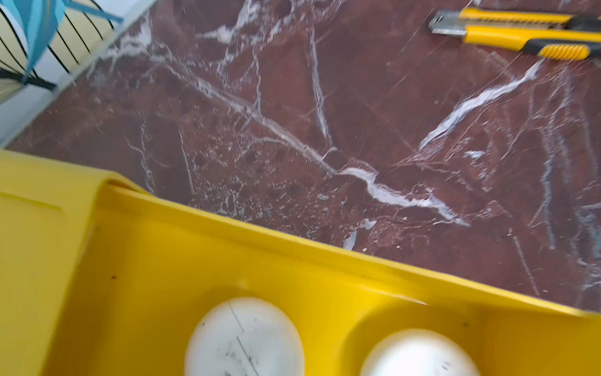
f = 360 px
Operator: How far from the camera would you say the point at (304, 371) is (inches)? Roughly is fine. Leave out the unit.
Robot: 6
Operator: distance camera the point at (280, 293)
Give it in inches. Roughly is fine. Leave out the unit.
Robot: 7
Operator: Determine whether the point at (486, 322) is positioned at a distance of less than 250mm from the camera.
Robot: Yep.
